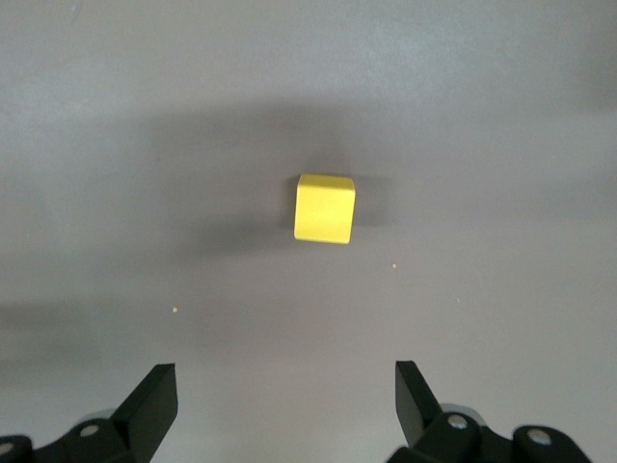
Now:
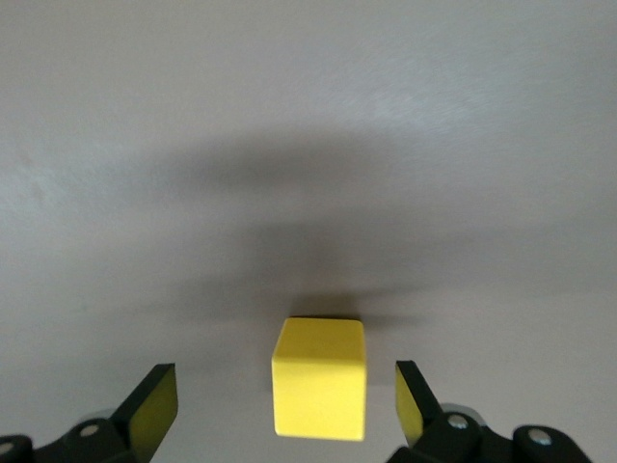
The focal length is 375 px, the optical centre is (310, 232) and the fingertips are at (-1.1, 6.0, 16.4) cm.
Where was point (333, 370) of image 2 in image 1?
[335, 194]
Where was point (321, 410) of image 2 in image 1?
[325, 221]
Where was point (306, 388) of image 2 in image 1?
[317, 206]
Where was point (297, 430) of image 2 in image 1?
[309, 235]
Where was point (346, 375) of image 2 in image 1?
[342, 196]
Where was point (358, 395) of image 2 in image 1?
[349, 213]
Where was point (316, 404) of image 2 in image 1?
[323, 217]
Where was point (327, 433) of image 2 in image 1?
[327, 237]
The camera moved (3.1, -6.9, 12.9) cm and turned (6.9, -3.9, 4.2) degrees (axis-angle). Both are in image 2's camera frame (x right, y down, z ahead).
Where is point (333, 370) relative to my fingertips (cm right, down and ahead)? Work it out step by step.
Match in image 1: (335, 194)
Lens distortion: small
Without the rotation = (335, 194) rotated by (-6.9, 3.9, -4.2) degrees = (359, 236)
Parallax in y = 236 - 370 = -134 px
Pixels from centre = 236 - 232 = 4 px
Depth = (focal length * move down - pixels from centre * move ahead) / parallax = (375 * (-6.9) - 4 * 12.9) / (-134) = (-2587.5 - 51.6) / (-134) = -2639.1 / (-134) = 19.7 cm
Right of the camera = (x - centre x) * depth / focal length = (333 - 310) * 19.7 / 375 = 1.2 cm
Down from the camera = (y - centre y) * depth / focal length = (370 - 232) * 19.7 / 375 = 7.2 cm
From the fingertips = (right, down, depth) - fingertips = (1.2, 7.2, 19.7) - (-1.1, 6.0, 16.4) = (2.3, 1.2, 3.3) cm
Between the fingers? no
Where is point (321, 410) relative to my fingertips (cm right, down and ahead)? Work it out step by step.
Match in image 1: (325, 221)
Lens distortion: small
Without the rotation = (325, 221) rotated by (-6.9, 3.9, -4.2) degrees = (352, 264)
Parallax in y = 264 - 410 = -146 px
Pixels from centre = 264 - 232 = 32 px
Depth = (focal length * move down - pixels from centre * move ahead) / parallax = (375 * (-6.9) - 32 * 12.9) / (-146) = (-2587.5 - 412.8) / (-146) = -3000.3 / (-146) = 20.6 cm
Right of the camera = (x - centre x) * depth / focal length = (321 - 310) * 20.6 / 375 = 0.6 cm
Down from the camera = (y - centre y) * depth / focal length = (410 - 232) * 20.6 / 375 = 9.8 cm
From the fingertips = (right, down, depth) - fingertips = (0.6, 9.8, 20.6) - (-1.1, 6.0, 16.4) = (1.7, 3.8, 4.2) cm
Between the fingers? no
